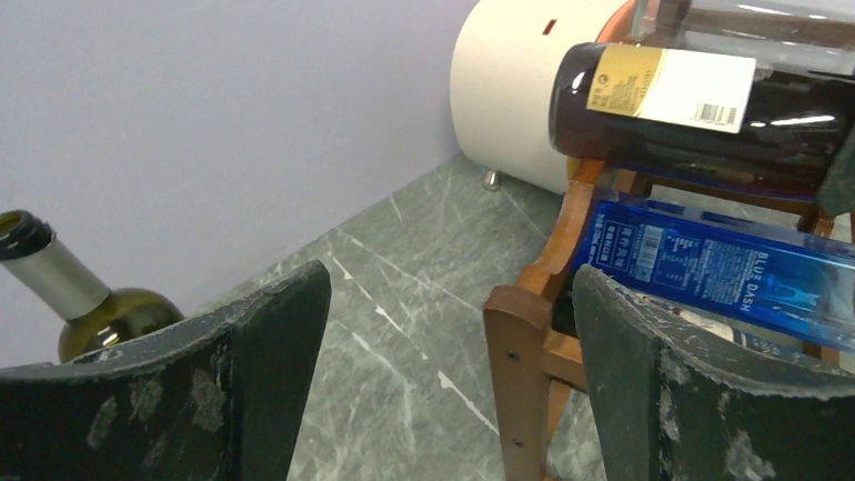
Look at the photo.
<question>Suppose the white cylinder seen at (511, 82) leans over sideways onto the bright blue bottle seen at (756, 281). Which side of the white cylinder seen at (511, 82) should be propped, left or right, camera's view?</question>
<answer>right</answer>
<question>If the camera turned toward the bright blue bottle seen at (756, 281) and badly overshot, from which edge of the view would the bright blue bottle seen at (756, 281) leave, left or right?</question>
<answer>left</answer>
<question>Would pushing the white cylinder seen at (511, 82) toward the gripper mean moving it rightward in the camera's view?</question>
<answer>no</answer>
